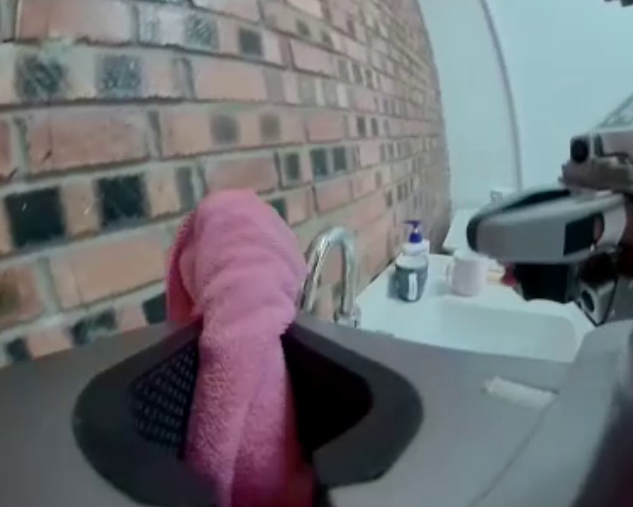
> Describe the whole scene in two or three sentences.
A gripper in the foreground holds a bunched pink cloth in front of a brick wall. Behind it are a white sink with a curved chrome faucet, a pump bottle with a blue top and a pale mug. Part of some grey and black robotic equipment is visible on the right.
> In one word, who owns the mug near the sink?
Unknown
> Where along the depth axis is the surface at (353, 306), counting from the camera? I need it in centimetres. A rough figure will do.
42 centimetres
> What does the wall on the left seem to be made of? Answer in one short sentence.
It seems to be made of bricks.
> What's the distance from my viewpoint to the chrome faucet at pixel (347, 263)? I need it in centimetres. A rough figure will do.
39 centimetres
